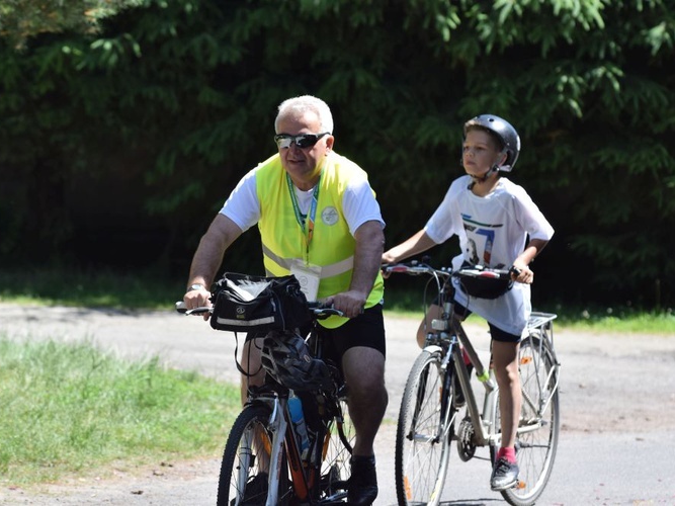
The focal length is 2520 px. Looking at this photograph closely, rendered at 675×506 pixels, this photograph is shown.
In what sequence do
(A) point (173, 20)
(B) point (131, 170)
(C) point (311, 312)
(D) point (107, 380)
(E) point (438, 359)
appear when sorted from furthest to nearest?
(B) point (131, 170)
(A) point (173, 20)
(D) point (107, 380)
(E) point (438, 359)
(C) point (311, 312)

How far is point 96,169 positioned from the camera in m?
33.6

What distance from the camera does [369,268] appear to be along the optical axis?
32.2ft

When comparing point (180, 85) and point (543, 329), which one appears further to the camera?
point (180, 85)

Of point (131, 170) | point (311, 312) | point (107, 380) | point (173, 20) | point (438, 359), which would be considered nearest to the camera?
point (311, 312)

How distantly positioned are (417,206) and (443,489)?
18212 millimetres

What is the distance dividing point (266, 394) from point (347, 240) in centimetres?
96

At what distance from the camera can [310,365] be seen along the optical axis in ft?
30.8

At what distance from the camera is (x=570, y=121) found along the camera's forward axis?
1097 inches

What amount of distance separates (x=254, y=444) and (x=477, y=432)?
10.3 ft

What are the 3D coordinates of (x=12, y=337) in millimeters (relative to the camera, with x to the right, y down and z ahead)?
(-2721, 708, 21103)

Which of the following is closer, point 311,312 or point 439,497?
point 311,312

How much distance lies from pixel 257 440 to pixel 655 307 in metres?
20.9

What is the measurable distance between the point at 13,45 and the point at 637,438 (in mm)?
5029

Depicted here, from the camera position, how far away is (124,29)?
1142 inches

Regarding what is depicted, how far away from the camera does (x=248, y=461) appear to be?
9210 millimetres

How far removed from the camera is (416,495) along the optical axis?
1136 cm

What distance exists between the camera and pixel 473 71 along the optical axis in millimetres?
28066

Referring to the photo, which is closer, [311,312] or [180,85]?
[311,312]

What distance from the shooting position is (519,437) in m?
13.0

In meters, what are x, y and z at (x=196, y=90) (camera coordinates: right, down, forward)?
(-1.67, -1.93, 29.92)

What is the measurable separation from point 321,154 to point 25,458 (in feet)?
13.4

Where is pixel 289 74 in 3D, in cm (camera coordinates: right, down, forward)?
(-57, -212, 2995)
